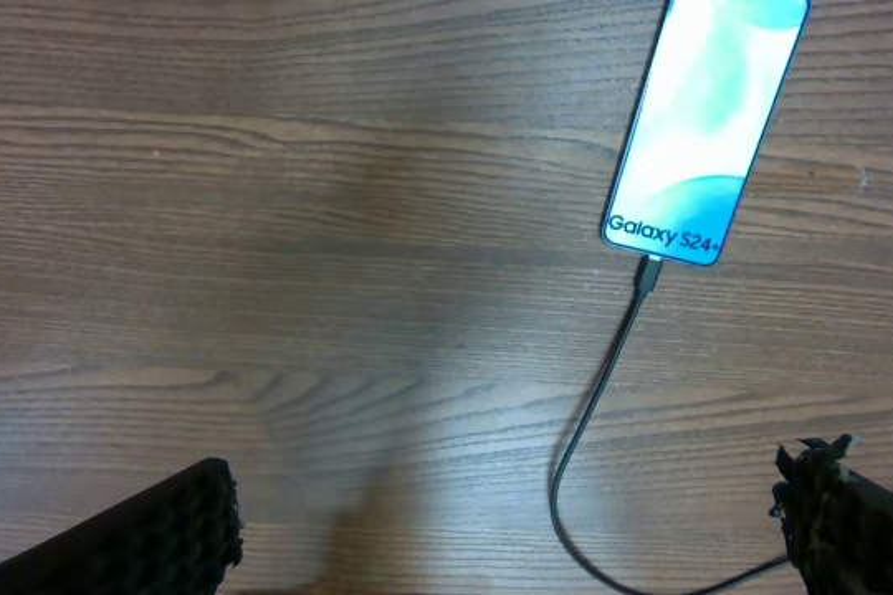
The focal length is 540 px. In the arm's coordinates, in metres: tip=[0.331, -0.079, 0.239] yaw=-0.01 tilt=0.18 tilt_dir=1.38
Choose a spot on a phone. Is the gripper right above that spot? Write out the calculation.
Phone: at (728, 40)
Where the gripper would land: (482, 244)
Offset right in the picture ≈ 0.136 m
Offset up in the picture ≈ 0.116 m
Picture right, in the arm's axes = (cos(yaw), sin(yaw)) = (cos(-0.01), sin(-0.01)) = (1.000, -0.010)
Picture up, in the arm's axes = (-sin(yaw), cos(yaw)) = (0.010, 1.000)
Move = offset right × picture right + offset up × picture up = 0.136 × (1.000, -0.010) + 0.116 × (0.010, 1.000) = (0.137, 0.115) m
Target = tip + move = (0.331, -0.079) + (0.137, 0.115) = (0.468, 0.036) m
Length of the move = √(0.137² + 0.115²) = 0.179 m
Lined up (within 0.02 m)? 0.179 ≥ 0.02, so no
